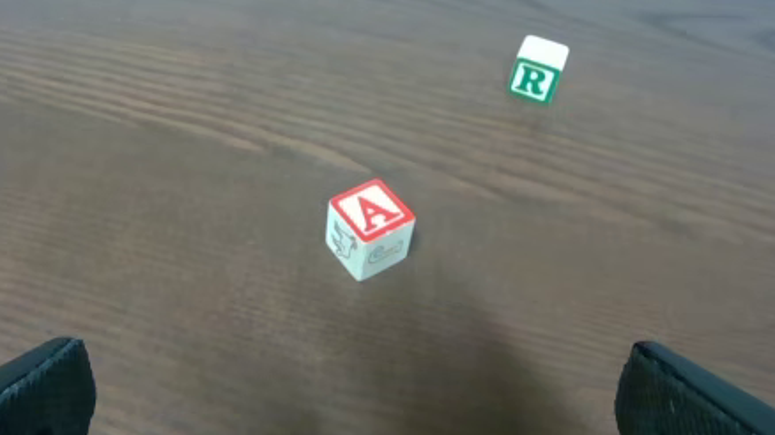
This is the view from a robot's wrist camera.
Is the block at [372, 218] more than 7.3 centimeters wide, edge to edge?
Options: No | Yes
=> No
